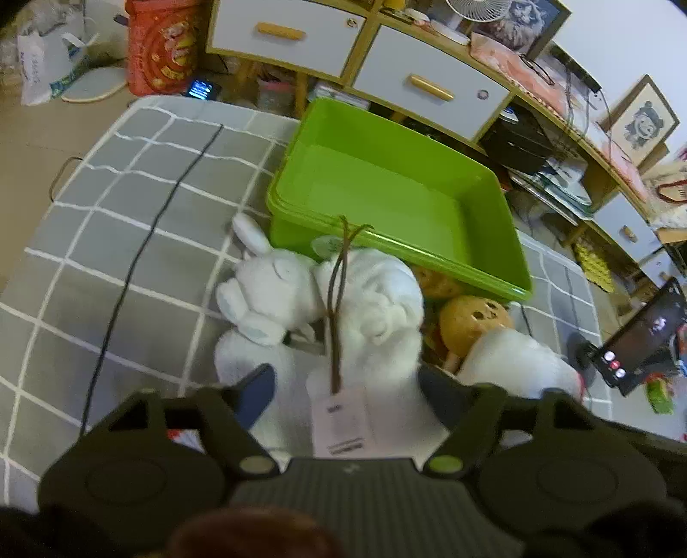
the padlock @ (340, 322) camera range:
Padlock not found.
green plastic bin visible:
Yes.
